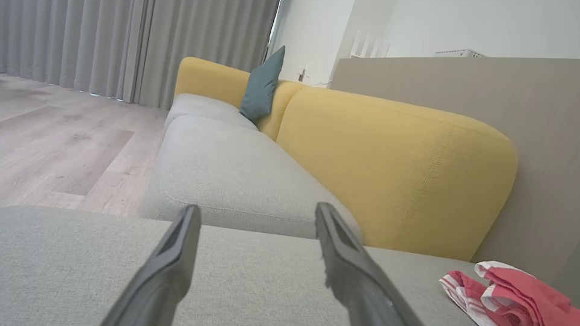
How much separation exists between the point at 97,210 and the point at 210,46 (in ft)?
9.755

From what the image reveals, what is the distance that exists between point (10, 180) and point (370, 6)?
211.7 cm

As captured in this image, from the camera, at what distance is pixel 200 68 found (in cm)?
273.4

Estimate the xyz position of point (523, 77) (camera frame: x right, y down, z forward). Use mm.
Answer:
(646, -235, 892)

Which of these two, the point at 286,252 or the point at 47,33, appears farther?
the point at 47,33

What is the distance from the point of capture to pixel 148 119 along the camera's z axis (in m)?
2.769

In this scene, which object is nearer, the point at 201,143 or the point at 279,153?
the point at 201,143

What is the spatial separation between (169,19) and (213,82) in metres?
1.211

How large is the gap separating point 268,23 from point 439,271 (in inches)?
145.55

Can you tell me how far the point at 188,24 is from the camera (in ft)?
11.123

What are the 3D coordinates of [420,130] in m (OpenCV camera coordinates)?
(0.328, -0.082, 0.797)

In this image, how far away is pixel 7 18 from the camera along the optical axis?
2.756m

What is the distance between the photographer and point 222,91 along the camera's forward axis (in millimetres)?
2782

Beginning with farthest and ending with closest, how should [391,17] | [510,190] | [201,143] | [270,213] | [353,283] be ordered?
[391,17]
[201,143]
[510,190]
[270,213]
[353,283]

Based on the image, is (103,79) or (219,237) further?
(103,79)

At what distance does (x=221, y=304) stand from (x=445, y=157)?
2.083ft

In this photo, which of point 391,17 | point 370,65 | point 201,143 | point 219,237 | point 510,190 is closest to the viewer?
point 219,237

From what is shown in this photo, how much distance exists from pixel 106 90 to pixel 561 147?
150.18 inches

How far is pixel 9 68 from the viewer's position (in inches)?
113.22

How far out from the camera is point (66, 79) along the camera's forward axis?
10.157 feet

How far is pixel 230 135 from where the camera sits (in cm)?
125.9

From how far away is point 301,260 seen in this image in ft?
1.465

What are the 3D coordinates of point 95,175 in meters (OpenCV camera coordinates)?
(-0.920, 0.055, 1.296)
